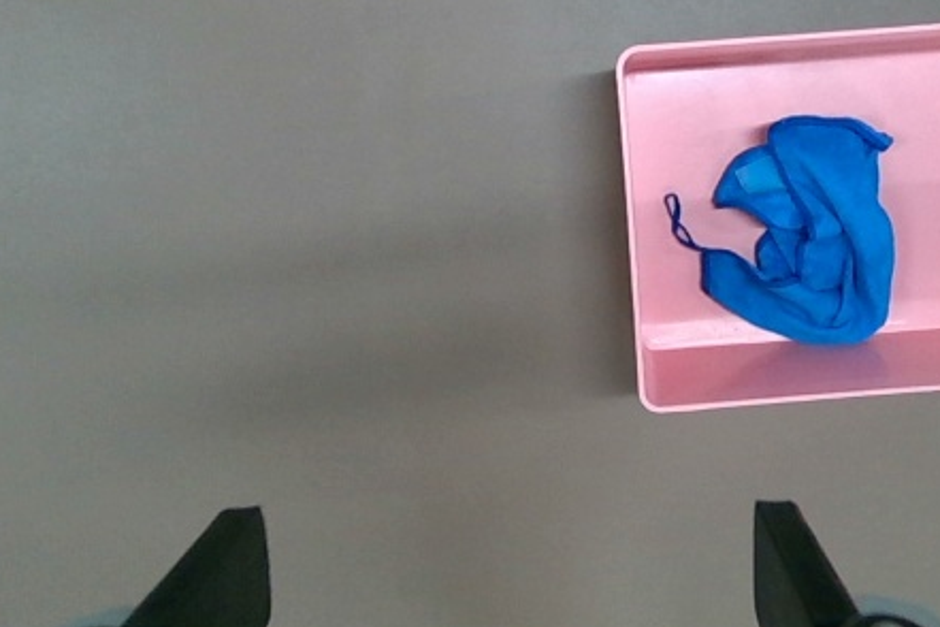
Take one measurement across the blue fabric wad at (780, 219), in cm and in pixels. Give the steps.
Real span ~ 15.9 cm
Endpoints: (780, 122), (780, 333)
Span in the image = 333 - 122 = 211 px
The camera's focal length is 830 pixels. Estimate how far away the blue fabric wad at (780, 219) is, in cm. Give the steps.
Distance from the camera = focal length * real span / span in the image = 830 * 15.9 / 211 = 62.5 cm
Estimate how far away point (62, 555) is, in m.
0.687
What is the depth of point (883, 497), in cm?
66.9
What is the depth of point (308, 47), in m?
0.619
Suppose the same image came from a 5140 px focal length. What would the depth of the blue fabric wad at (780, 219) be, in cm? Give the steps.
Distance from the camera = focal length * real span / span in the image = 5140 * 15.9 / 211 = 387.3 cm
